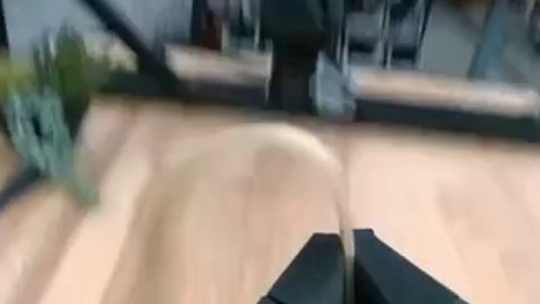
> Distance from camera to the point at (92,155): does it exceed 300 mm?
yes
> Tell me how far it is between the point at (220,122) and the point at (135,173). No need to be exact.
145 mm
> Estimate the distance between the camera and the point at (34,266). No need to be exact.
412 mm
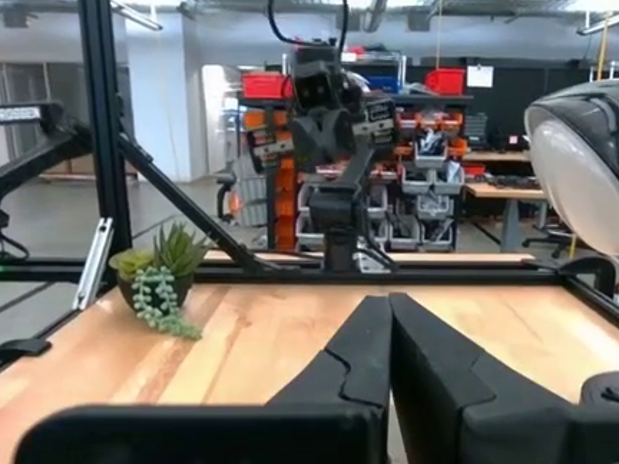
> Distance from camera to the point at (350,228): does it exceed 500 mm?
yes
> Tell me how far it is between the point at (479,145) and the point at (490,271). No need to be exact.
3517 mm
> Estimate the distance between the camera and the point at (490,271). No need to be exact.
766 mm
